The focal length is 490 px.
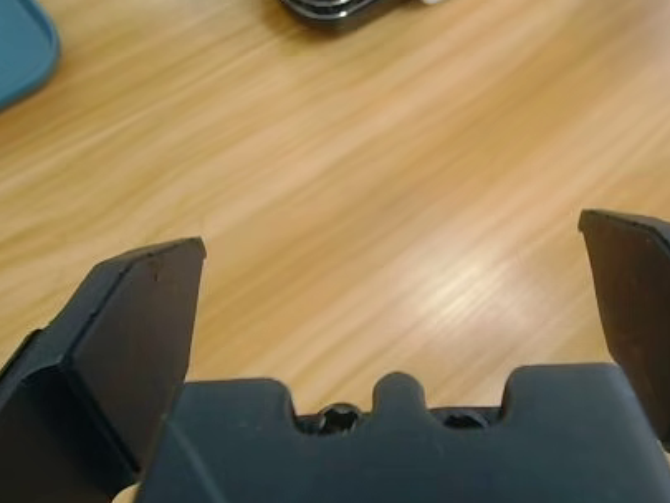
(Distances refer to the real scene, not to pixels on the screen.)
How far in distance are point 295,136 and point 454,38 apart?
0.472 ft

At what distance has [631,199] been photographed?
340 millimetres

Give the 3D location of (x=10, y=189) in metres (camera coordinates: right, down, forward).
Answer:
(-0.182, -0.035, 0.303)

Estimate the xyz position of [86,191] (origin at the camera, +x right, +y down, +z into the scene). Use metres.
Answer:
(-0.143, -0.035, 0.307)

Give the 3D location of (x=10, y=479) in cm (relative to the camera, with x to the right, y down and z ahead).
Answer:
(-4.3, 3.1, 7.0)

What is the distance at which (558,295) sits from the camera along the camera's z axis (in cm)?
31.4

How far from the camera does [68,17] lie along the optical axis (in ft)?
1.10

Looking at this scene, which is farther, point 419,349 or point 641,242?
point 419,349

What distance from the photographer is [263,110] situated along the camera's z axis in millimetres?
331

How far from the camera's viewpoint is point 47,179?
12.05 inches

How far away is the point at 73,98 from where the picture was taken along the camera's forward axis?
1.054 feet

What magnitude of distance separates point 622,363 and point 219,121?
0.939 feet

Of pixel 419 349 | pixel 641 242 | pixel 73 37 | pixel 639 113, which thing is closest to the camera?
pixel 641 242

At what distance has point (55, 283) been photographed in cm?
29.0

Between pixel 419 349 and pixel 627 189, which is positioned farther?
pixel 627 189

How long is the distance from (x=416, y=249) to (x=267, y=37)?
0.18 metres

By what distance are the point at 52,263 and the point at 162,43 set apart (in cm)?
15.4

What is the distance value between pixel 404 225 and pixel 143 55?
198 mm

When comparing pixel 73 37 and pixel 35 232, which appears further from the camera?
pixel 73 37

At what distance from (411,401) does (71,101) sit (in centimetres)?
32.9

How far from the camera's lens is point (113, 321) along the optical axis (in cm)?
8.8

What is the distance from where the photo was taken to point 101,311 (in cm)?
8.6

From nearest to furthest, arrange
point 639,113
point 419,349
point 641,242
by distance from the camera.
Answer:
point 641,242
point 419,349
point 639,113
